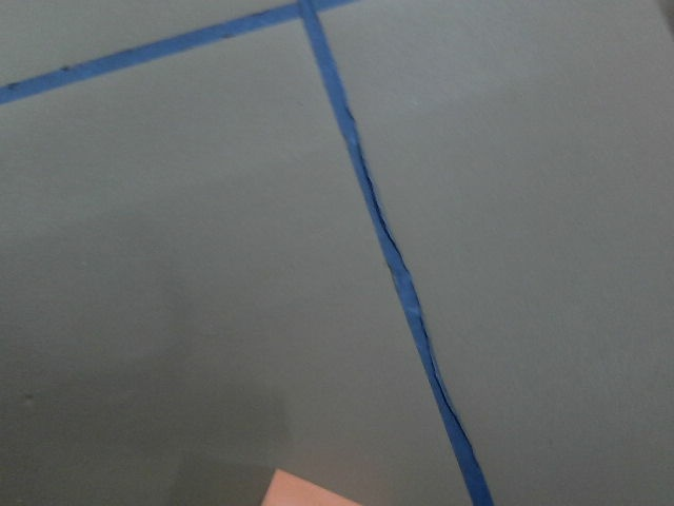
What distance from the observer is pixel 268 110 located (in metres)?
0.268

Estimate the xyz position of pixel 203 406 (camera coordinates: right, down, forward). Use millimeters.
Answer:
(-67, 75, 246)

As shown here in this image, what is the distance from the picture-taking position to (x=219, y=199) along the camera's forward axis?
0.260 m

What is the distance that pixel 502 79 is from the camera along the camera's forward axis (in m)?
0.275

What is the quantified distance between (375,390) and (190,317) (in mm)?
102

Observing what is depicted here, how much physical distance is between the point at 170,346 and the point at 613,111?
0.274 meters

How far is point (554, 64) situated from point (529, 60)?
15 millimetres

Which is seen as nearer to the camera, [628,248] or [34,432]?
[34,432]

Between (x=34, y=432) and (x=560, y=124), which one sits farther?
(x=560, y=124)

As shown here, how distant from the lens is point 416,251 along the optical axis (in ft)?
0.853

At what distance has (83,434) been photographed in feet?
0.794

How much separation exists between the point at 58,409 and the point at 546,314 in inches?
9.97

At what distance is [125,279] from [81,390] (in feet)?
0.193

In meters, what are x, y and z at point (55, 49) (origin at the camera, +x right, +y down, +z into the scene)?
(-0.155, -0.114, 0.268)

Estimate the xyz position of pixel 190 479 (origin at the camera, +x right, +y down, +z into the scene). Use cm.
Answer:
(-7.2, 11.0, 24.1)

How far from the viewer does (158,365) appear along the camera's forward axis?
24.8 centimetres

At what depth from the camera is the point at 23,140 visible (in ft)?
0.855

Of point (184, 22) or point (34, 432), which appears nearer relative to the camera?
point (34, 432)

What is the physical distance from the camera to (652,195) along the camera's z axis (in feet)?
0.884

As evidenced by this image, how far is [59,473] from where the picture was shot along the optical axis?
23.9 cm

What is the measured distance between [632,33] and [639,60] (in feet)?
0.057
